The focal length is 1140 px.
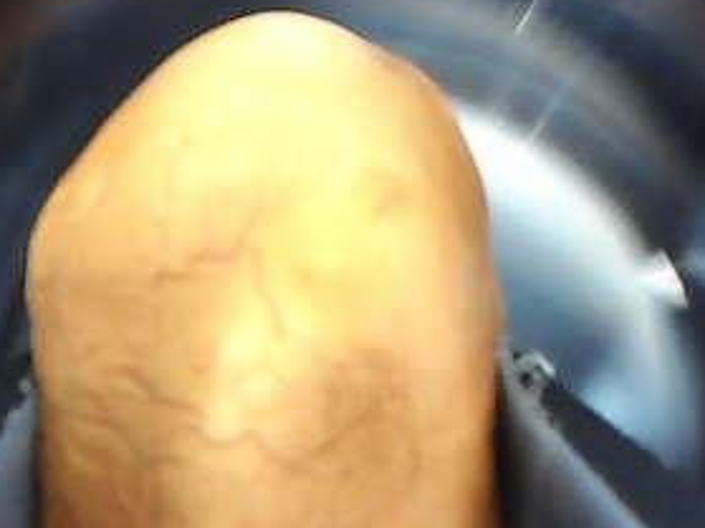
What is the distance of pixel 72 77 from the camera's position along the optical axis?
8.11 inches

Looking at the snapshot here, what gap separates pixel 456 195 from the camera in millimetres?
120

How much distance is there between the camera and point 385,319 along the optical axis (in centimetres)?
10.9

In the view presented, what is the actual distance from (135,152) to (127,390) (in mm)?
23

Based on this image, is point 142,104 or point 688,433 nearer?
point 142,104

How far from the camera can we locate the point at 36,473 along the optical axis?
11.7 centimetres

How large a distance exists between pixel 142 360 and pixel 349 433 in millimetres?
21

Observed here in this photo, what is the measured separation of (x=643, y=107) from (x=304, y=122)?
120 millimetres

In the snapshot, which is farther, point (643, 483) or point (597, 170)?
point (597, 170)

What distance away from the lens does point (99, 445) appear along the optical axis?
0.110 metres

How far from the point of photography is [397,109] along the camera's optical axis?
0.387 ft

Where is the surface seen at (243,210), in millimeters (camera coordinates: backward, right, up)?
(-108, -10, 5)

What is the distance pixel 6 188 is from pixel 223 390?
11.7cm

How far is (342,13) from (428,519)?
0.413ft

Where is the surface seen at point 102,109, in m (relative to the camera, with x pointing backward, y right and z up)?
(-0.209, -0.047, 0.029)

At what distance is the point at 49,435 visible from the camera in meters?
0.115

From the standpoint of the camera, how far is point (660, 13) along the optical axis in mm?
201

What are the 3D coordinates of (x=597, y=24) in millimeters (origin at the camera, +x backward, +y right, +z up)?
(-207, 45, 44)

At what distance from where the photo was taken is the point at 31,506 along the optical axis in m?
0.116
